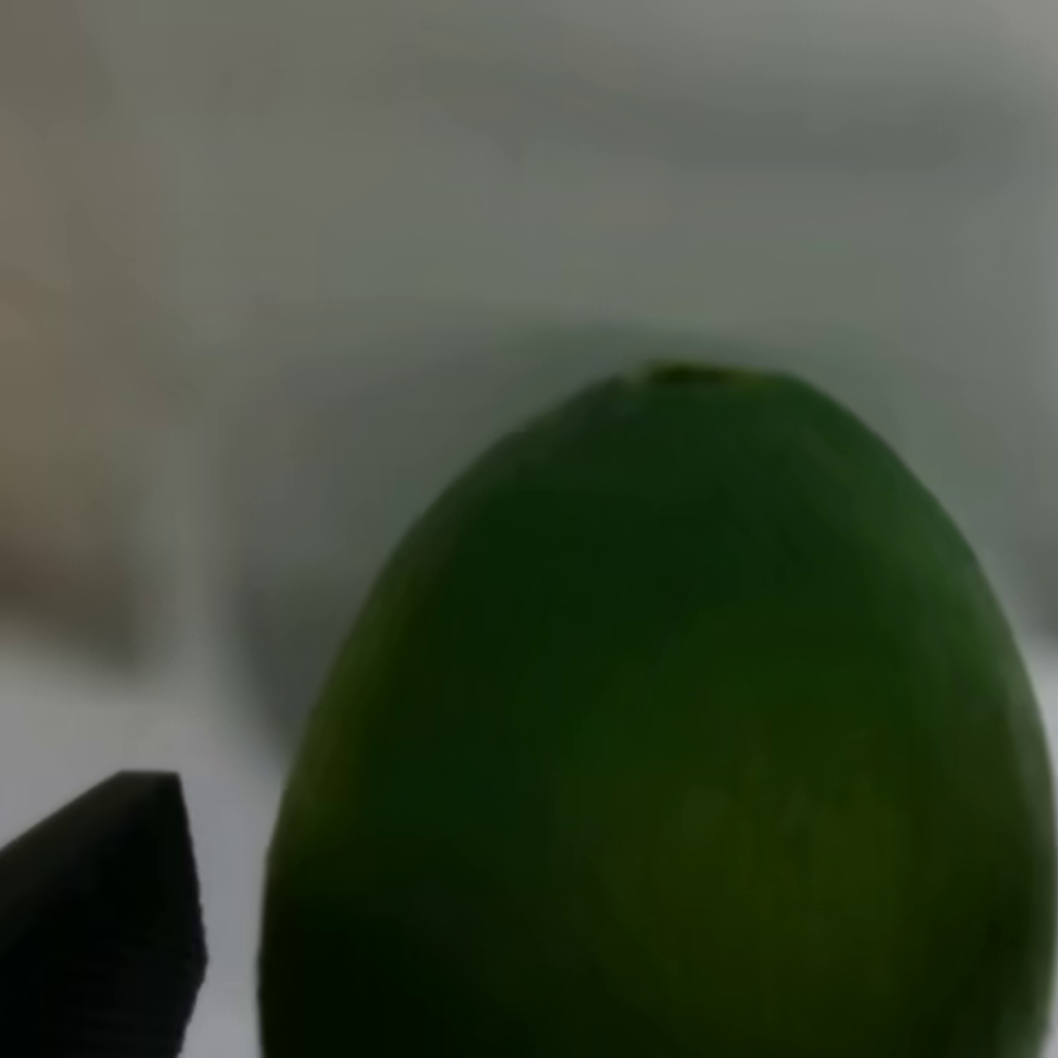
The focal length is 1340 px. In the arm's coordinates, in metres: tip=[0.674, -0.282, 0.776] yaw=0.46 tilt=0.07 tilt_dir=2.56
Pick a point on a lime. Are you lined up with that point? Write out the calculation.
Lime: at (660, 750)
Going straight down, the gripper lands at: (735, 864)
Gap right in the picture ≈ -0.007 m
Gap up in the picture ≈ 0.020 m
Picture right, in the arm's axes = (cos(yaw), sin(yaw)) = (cos(0.46), sin(0.46)) = (0.896, 0.444)
Picture up, in the arm's axes = (-sin(yaw), cos(yaw)) = (-0.444, 0.896)
Move = gap right · picture right + gap up · picture up = -0.007 · (0.896, 0.444) + 0.020 · (-0.444, 0.896) = (-0.015, 0.015) m
Goal = tip + move = (0.674, -0.282) + (-0.015, 0.015) = (0.659, -0.267) m
Length of the move = √((-0.015)² + 0.015²) = 0.021 m
Lined up (within 0.02 m)? 0.021 ≥ 0.02, so no
